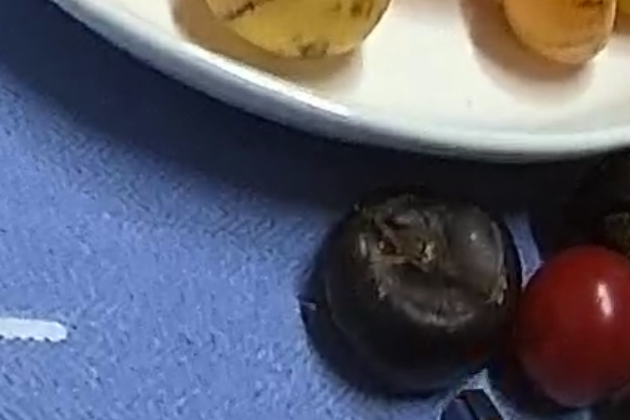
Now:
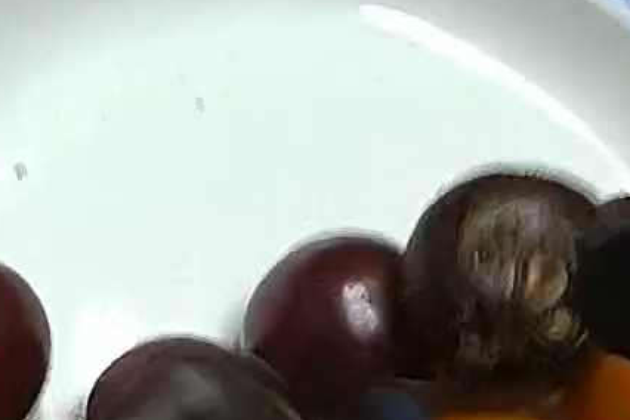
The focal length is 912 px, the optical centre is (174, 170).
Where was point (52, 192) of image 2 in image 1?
out of view
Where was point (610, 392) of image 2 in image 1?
out of view
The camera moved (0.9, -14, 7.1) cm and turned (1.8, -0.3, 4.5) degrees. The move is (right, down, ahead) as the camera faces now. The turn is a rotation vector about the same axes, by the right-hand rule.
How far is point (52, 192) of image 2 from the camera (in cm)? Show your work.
In image 1: out of view, so can't triangulate
Estimated depth ≈ 20.6 cm
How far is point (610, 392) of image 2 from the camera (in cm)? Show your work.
In image 1: out of view, so can't triangulate
Estimated depth ≈ 14.9 cm
